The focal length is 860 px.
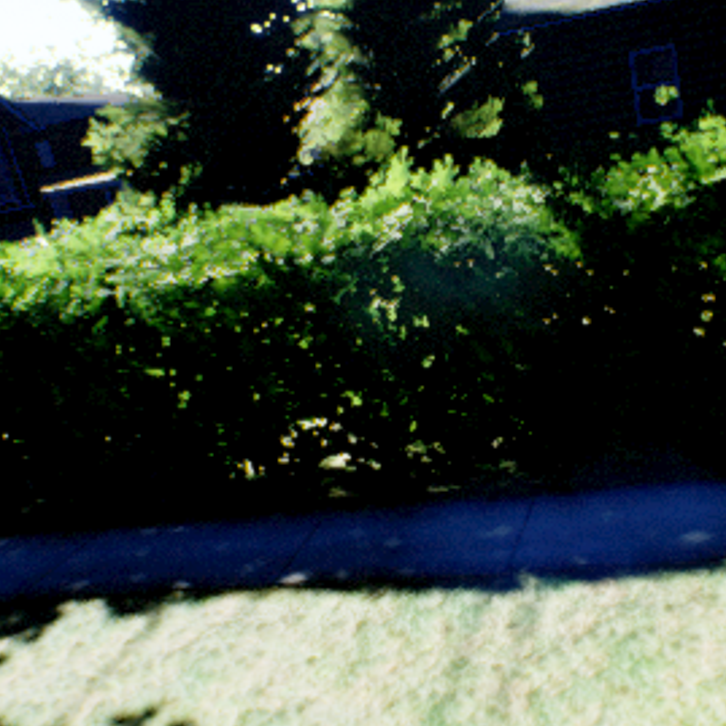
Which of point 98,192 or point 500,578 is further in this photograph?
point 98,192

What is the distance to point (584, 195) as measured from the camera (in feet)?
19.8

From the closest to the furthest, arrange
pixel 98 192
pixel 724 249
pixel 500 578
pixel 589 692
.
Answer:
1. pixel 589 692
2. pixel 500 578
3. pixel 724 249
4. pixel 98 192

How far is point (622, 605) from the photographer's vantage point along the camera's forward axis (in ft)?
16.1

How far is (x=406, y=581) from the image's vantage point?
5.88m

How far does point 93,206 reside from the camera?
62.4m

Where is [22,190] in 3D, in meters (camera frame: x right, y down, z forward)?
(-14.05, -7.27, 40.45)

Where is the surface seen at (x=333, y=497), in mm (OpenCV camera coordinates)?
(-206, 1232, 7877)

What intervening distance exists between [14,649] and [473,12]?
24.2m

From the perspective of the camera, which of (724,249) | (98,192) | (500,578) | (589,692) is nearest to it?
(589,692)

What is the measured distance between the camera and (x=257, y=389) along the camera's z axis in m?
7.19

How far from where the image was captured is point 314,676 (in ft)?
16.8

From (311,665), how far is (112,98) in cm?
6649

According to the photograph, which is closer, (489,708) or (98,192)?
(489,708)

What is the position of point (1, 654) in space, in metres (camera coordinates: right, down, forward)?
(-2.43, 2.04, 6.42)

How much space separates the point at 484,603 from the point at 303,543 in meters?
1.96

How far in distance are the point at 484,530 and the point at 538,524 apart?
16.1 inches

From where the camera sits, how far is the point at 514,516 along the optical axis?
21.0ft

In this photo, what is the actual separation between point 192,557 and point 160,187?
7.33 metres

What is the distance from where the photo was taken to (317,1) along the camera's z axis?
21.0m

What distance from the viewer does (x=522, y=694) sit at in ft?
14.5

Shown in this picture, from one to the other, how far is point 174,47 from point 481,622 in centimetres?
1141

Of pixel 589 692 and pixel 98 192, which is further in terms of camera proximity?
pixel 98 192
